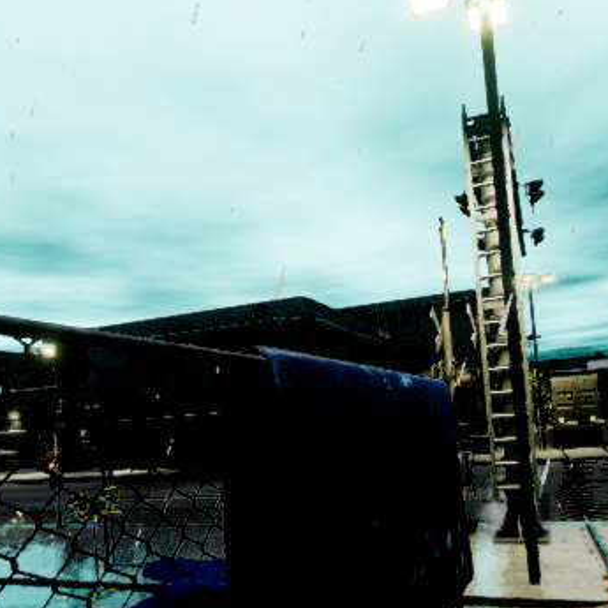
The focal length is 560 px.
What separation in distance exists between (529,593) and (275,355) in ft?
24.6

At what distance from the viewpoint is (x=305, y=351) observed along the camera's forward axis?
3678 centimetres

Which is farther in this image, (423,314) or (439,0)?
(423,314)

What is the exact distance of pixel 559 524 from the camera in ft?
38.0

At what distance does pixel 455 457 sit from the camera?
17.3 feet

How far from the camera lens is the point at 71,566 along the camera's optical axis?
11.7 meters

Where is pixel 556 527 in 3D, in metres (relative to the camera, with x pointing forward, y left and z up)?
(11.38, -5.53, -4.92)

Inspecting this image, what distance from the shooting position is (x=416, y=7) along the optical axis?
10.5m

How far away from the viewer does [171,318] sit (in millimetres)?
40481

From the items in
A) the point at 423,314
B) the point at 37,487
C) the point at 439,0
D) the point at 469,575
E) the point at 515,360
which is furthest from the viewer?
the point at 423,314

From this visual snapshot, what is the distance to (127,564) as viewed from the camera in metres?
11.2

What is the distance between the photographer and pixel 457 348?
62.4 meters

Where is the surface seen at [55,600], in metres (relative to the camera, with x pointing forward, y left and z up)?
(9.79, 4.46, -5.38)

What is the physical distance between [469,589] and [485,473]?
57.7ft

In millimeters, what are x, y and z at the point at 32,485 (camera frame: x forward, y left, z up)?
(36850, 17666, -12140)

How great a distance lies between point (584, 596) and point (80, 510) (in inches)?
326

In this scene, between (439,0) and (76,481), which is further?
(76,481)

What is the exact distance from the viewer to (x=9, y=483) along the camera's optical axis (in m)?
39.0

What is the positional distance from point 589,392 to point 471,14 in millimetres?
26737

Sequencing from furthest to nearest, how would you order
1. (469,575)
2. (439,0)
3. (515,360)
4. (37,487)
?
(37,487)
(439,0)
(515,360)
(469,575)

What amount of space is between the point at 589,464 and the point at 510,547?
52.2 ft

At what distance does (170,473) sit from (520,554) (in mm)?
28563

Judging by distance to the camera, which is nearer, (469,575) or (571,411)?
(469,575)
